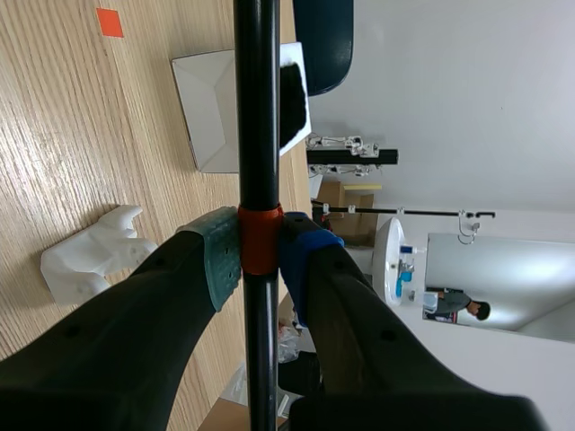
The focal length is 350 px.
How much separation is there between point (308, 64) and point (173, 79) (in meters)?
0.39

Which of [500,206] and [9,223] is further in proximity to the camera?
[500,206]

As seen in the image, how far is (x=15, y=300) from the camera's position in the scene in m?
0.22

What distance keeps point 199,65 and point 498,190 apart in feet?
7.14

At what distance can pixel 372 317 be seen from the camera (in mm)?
66

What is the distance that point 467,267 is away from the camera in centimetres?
238.6

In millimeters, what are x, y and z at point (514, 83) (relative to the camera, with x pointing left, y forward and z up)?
(-987, 1550, 579)

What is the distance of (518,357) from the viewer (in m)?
2.12

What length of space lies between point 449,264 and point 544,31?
151.1cm

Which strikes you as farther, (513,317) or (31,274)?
(513,317)

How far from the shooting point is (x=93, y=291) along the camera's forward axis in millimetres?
210

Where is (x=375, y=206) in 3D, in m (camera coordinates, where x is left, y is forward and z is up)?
(-0.577, 2.489, 0.046)

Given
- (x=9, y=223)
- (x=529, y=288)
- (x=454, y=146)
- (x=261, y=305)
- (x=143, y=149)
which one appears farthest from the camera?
(x=529, y=288)

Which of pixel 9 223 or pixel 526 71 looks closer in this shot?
pixel 9 223

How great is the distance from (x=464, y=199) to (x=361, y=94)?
0.98 meters

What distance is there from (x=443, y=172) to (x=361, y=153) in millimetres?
572

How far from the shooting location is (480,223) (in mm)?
2233

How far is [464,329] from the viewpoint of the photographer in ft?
7.36

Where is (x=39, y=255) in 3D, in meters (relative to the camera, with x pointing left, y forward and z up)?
(0.170, 0.232, -0.028)

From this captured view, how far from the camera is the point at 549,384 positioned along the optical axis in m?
2.02

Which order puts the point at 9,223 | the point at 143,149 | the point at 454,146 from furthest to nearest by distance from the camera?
the point at 454,146 > the point at 143,149 > the point at 9,223

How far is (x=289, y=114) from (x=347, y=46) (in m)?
0.35

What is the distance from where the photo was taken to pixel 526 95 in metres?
1.57
